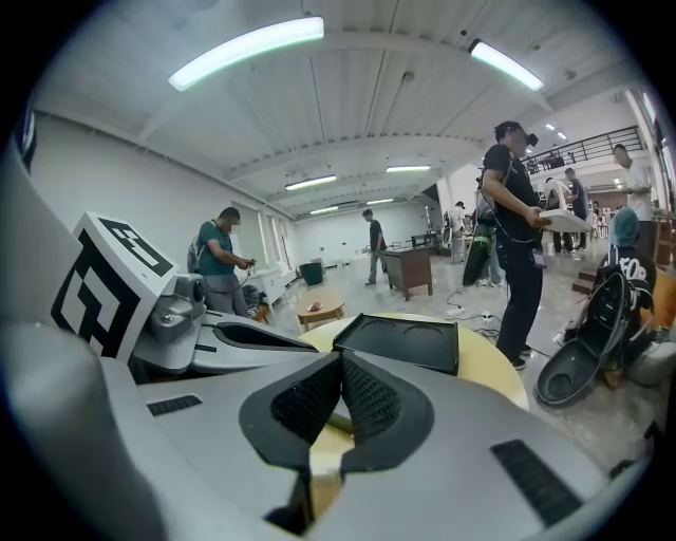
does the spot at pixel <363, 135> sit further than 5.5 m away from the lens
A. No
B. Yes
A
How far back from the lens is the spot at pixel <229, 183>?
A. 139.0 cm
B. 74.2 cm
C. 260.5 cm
C
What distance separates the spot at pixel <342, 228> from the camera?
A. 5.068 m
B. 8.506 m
A
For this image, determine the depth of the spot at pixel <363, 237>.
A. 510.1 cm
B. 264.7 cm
A
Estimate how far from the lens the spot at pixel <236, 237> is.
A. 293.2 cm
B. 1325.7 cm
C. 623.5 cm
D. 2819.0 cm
A
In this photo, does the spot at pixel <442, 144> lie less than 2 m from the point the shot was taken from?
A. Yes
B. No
B
